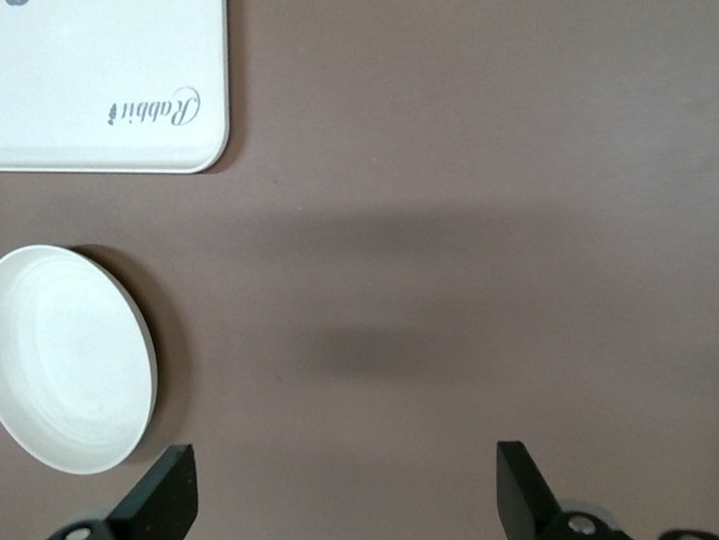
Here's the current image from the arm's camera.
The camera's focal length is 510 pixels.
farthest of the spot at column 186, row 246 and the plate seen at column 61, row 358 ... plate seen at column 61, row 358
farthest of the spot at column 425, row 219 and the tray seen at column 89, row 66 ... tray seen at column 89, row 66
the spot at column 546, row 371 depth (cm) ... 30.6
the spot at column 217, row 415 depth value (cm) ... 40.5
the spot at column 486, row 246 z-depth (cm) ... 30.8
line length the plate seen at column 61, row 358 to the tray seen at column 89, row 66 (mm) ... 250
